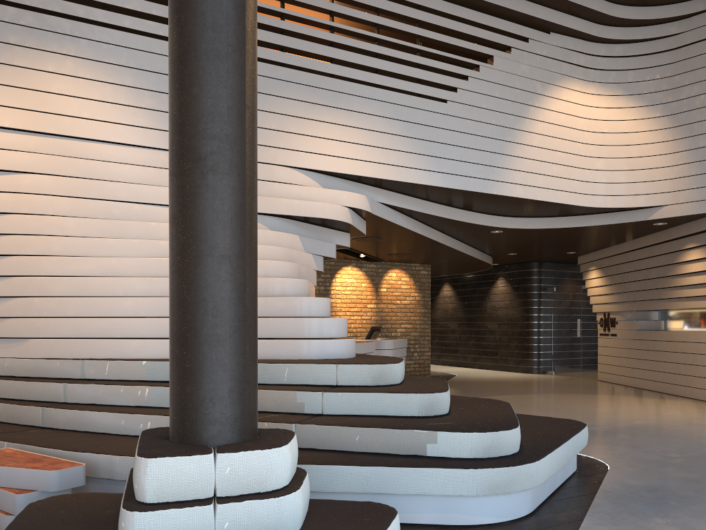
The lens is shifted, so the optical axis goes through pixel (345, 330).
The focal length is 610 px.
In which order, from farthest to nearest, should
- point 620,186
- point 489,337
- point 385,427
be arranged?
1. point 489,337
2. point 620,186
3. point 385,427

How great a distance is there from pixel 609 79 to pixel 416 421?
7158 mm

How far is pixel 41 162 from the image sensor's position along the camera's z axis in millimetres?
5332

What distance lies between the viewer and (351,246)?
10338 mm

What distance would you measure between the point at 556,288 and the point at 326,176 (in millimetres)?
9237

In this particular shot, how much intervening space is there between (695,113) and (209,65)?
8.15 meters

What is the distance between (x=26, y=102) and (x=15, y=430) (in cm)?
282

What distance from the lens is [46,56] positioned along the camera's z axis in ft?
17.5

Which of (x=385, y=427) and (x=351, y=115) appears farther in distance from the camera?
(x=351, y=115)

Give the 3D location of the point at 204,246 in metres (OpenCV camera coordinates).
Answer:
(-0.57, -0.34, 2.46)

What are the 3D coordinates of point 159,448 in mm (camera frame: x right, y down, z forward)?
(-735, 462, 2397)

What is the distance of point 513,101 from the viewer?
26.4ft

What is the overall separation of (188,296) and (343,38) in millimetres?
5347

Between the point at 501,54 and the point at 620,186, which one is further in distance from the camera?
the point at 620,186

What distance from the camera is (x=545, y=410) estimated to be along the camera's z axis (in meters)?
8.47

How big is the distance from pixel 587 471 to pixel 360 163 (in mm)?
4031

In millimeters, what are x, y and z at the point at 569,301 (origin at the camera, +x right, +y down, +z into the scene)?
(5159, -684, 14051)

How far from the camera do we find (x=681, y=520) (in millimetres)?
3708

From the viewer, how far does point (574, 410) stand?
27.8 feet

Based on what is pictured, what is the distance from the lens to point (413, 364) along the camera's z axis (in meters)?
13.4

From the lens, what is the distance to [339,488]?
360 cm

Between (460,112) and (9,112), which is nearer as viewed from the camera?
(9,112)

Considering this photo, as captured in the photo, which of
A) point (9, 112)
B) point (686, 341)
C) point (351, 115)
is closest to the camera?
point (9, 112)
